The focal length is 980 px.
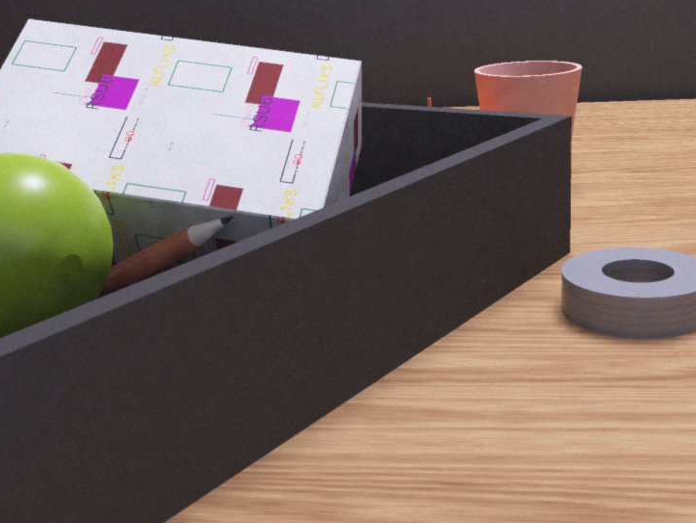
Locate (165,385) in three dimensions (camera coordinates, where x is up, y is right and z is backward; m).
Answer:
(-0.038, -0.056, -0.302)

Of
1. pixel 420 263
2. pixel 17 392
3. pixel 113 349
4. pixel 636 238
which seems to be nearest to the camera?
pixel 17 392

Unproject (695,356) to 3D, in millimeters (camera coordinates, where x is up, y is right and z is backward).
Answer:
(-39, 142, -399)

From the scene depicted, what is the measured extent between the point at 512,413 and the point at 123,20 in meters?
0.79

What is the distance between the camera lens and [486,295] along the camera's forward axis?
46.2 centimetres

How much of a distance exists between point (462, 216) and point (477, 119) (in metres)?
0.12

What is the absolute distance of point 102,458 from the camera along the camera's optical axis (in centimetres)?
28.6

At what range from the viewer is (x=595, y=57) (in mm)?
963

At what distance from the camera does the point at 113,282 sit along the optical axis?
423 millimetres

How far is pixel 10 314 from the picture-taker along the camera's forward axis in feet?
1.14

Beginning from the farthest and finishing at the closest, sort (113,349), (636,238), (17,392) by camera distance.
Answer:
(636,238) > (113,349) > (17,392)

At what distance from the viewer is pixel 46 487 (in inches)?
10.67

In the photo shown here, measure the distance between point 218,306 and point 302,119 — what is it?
5.39 inches

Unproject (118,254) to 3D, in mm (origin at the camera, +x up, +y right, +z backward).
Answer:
(3, -103, -441)

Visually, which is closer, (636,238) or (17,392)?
(17,392)

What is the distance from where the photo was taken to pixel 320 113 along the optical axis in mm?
429

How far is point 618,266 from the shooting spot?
18.10 inches

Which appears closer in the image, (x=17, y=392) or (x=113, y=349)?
(x=17, y=392)

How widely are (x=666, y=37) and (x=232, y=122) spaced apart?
25.64 inches

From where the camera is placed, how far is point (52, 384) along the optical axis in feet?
0.88

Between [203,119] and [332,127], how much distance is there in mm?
56

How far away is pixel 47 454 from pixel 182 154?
177 millimetres
